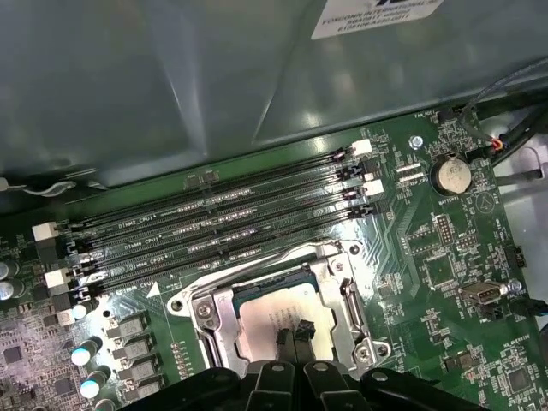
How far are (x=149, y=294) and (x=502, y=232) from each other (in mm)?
199

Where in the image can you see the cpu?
(278, 316)

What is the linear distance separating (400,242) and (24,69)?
17.6 cm

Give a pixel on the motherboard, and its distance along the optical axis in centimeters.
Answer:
[445, 258], 19.0 centimeters

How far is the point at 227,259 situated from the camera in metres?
0.17

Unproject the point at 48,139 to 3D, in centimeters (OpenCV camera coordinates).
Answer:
(-6.5, -2.0, 9.7)

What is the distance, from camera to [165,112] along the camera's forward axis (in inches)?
3.92

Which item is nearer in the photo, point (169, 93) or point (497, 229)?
point (169, 93)

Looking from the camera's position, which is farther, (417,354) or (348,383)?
(417,354)

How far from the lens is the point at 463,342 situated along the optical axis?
0.19 m

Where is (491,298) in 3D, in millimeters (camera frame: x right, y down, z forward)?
(116, 47, 179)

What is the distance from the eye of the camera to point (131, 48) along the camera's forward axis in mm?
64

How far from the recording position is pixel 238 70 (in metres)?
0.08

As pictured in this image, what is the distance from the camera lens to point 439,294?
189mm

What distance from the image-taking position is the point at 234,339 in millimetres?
163

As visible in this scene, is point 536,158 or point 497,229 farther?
point 536,158

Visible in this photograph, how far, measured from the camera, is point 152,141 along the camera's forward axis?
0.12 metres

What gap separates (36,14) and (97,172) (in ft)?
0.35

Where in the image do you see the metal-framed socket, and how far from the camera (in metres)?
(347, 300), 0.174 metres

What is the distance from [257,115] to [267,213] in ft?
0.20
